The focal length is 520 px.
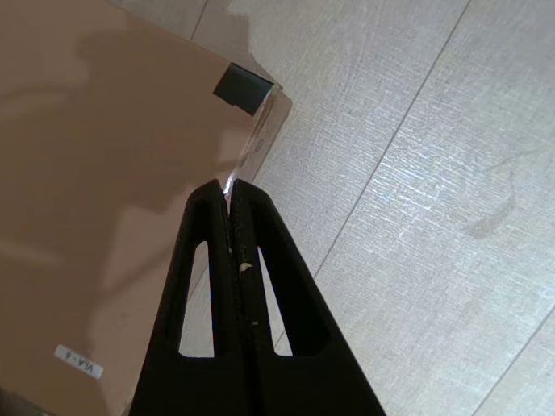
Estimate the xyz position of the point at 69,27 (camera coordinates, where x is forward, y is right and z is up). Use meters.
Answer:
(0.355, -0.149, 0.131)

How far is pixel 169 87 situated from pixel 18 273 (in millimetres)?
187

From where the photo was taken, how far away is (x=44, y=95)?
361mm

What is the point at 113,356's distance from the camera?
39.3cm

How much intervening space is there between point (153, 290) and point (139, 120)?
129mm

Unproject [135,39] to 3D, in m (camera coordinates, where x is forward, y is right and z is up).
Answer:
(0.358, -0.101, 0.120)

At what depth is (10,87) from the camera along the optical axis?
0.359 metres

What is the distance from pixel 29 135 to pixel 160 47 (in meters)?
0.118

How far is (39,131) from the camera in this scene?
36.5cm

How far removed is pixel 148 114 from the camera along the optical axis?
366 millimetres

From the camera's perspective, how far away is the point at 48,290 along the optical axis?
0.383m

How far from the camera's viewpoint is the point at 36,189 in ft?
1.217

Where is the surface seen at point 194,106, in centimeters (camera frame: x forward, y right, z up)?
(36.7, -6.0, 7.3)

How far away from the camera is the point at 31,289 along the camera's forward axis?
0.382 meters

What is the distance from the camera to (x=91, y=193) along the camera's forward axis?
0.373m
